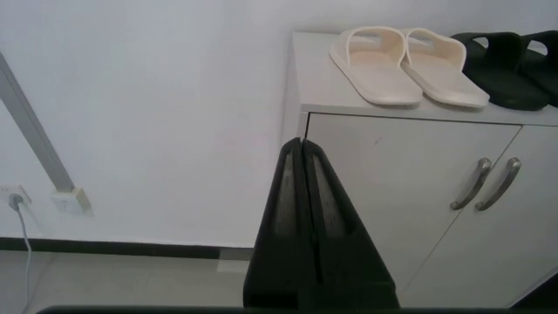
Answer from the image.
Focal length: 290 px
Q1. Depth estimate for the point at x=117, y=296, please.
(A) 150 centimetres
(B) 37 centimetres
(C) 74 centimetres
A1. C

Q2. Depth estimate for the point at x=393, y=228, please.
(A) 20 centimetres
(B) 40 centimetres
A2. B

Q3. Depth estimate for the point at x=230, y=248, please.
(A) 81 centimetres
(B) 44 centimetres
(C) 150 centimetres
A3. A

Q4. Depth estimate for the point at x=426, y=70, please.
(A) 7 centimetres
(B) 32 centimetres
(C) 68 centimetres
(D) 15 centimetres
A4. B

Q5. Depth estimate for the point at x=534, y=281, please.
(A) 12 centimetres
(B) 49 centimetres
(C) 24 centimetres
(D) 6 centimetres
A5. B

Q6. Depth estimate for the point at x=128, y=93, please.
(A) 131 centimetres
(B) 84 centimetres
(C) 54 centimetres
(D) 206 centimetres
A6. C

